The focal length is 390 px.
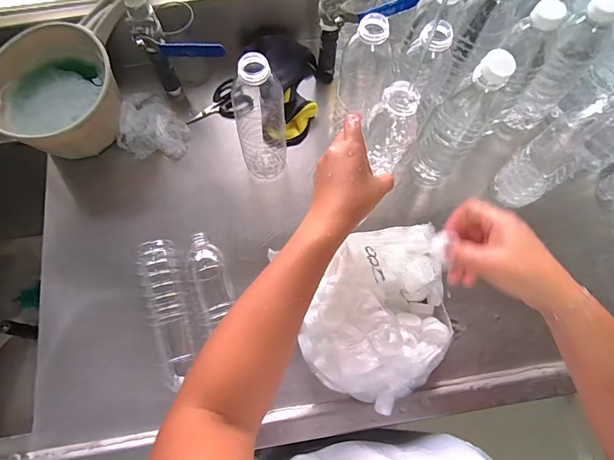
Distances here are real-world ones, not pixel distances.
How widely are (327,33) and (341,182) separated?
0.298 metres

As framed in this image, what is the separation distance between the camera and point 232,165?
2.007 feet

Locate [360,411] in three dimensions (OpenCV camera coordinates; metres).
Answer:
(0.063, 0.219, 0.475)

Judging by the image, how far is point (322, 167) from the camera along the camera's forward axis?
42.4 cm

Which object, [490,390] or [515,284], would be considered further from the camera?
[490,390]

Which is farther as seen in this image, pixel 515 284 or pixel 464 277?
pixel 464 277

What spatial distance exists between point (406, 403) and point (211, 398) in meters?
0.275

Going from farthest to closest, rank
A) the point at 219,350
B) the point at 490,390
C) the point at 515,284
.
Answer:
the point at 490,390
the point at 515,284
the point at 219,350

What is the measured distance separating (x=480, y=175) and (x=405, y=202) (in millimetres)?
176

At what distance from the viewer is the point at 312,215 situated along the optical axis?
40.1 centimetres

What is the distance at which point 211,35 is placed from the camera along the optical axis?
63.8 cm

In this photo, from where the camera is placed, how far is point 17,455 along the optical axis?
456 millimetres

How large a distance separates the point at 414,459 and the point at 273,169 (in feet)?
1.332

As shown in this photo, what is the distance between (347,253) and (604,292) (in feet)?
1.208

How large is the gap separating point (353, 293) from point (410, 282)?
81mm

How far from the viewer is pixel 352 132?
16.60 inches

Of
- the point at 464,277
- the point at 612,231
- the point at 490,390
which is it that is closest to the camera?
the point at 464,277

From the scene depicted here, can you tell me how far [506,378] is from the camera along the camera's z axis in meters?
0.502

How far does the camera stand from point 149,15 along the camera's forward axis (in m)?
0.492

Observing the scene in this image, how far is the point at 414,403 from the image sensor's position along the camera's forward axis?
0.483 m

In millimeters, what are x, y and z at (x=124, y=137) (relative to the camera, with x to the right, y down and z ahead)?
(-283, -143, 596)

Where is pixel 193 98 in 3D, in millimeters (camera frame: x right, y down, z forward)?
(-193, -222, 659)

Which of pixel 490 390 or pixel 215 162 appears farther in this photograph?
pixel 215 162
